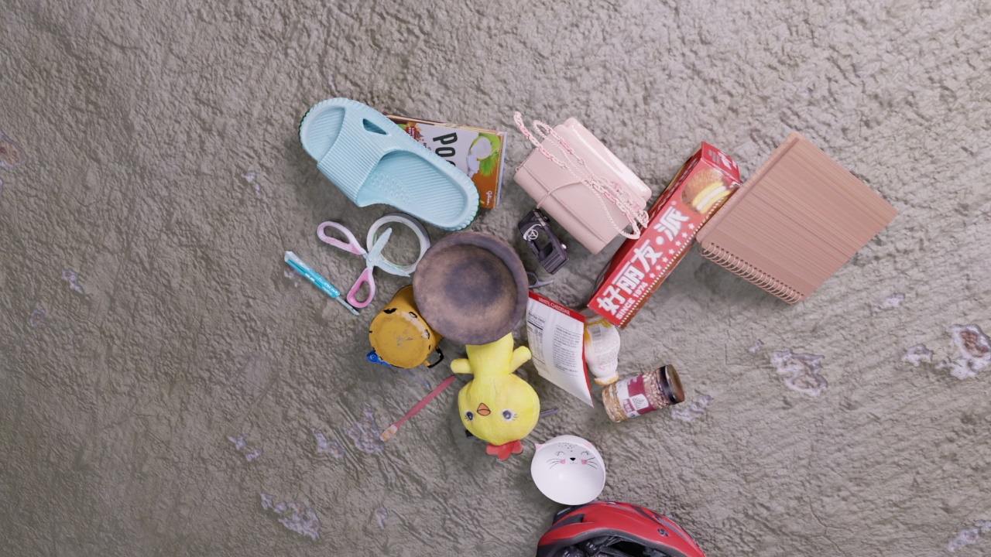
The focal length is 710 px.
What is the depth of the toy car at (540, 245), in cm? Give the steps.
Opposite edges: (525, 214), (561, 267)
Actual span ≈ 8.8 cm
Apparent span = √((561 − 525)² + (267 − 214)²) = 64 px
Depth = focal length × actual span ÷ apparent span = 710 × 8.8 ÷ 64 = 97.6 cm
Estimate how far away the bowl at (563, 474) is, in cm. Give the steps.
Opposite edges: (530, 471), (606, 471)
Actual span ≈ 11.7 cm
Apparent span = 606 − 530 = 76 px
Depth = focal length × actual span ÷ apparent span = 710 × 11.7 ÷ 76 = 109.3 cm
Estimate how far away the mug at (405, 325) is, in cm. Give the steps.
Opposite edges: (396, 292), (438, 363)
Actual span ≈ 12.4 cm
Apparent span = √((438 − 396)² + (363 − 292)²) = 82 px
Depth = focal length × actual span ÷ apparent span = 710 × 12.4 ÷ 82 = 107.4 cm
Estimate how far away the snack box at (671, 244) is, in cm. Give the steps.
Opposite edges: (727, 156), (600, 315)
Actual span ≈ 25.9 cm
Apparent span = √((727 − 600)² + (315 − 156)²) = 203 px
Depth = focal length × actual span ÷ apparent span = 710 × 25.9 ÷ 203 = 90.6 cm
